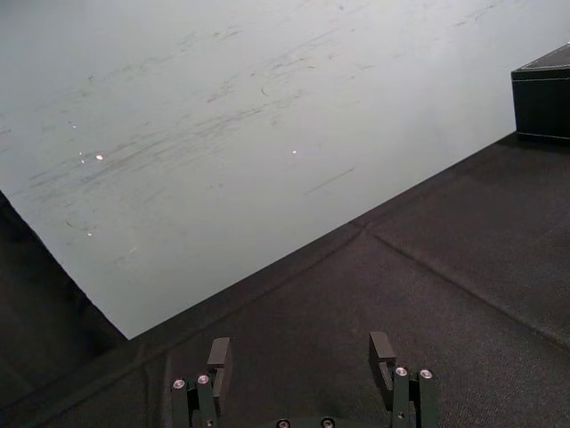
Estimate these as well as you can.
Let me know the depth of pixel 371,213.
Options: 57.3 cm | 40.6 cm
57.3 cm
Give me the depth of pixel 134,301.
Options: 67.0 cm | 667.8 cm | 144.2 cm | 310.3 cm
67.0 cm
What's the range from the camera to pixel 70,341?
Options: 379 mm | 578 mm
578 mm
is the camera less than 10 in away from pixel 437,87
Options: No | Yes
No
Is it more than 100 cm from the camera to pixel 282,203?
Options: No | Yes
No
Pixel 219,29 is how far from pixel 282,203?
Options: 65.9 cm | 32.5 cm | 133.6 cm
32.5 cm
